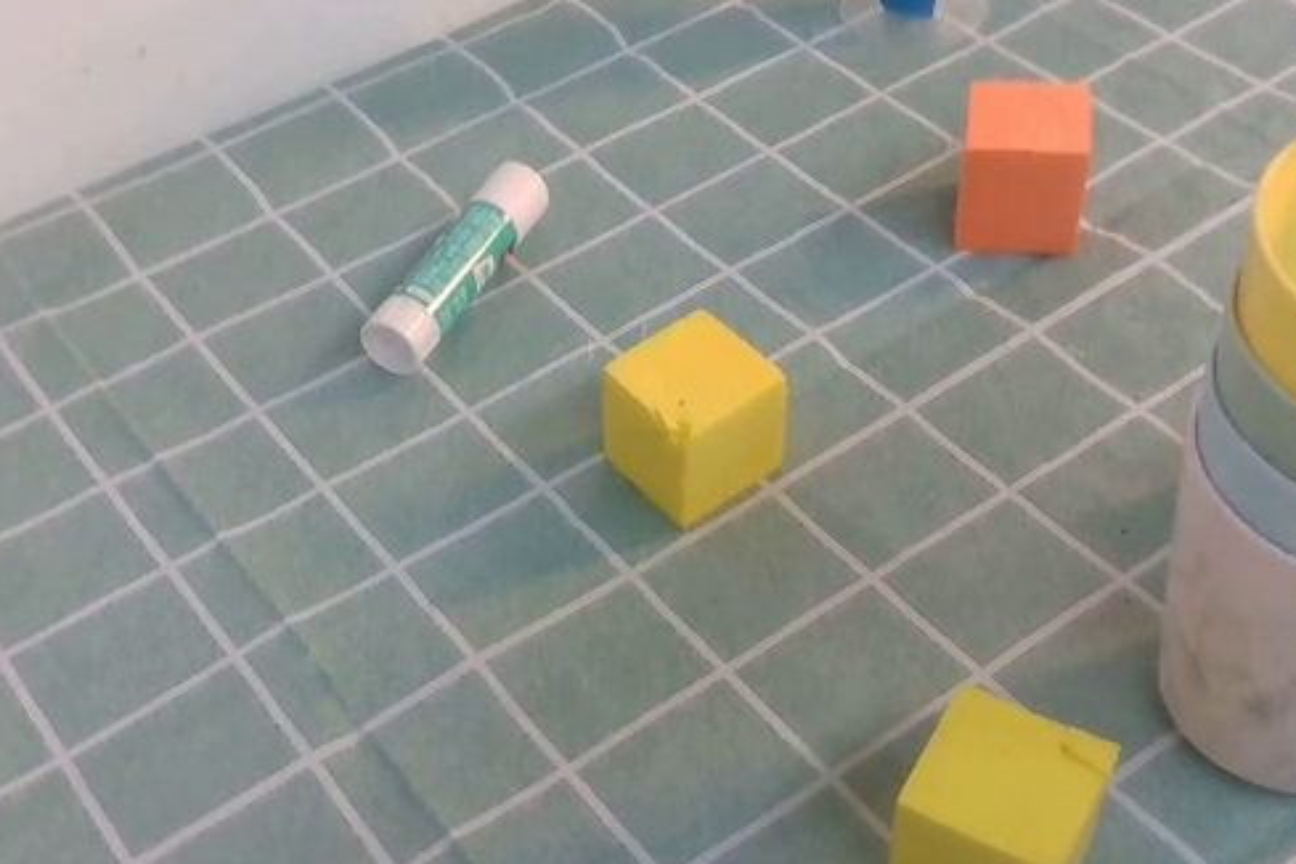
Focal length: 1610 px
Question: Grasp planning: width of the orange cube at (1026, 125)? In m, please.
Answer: Around 0.035 metres

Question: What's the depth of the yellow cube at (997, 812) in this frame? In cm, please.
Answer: Around 32.9 centimetres

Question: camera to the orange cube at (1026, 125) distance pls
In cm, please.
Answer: Around 47.6 centimetres

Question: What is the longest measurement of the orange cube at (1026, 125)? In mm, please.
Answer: Around 50 millimetres

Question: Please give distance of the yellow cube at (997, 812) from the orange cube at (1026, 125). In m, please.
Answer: Around 0.240 metres

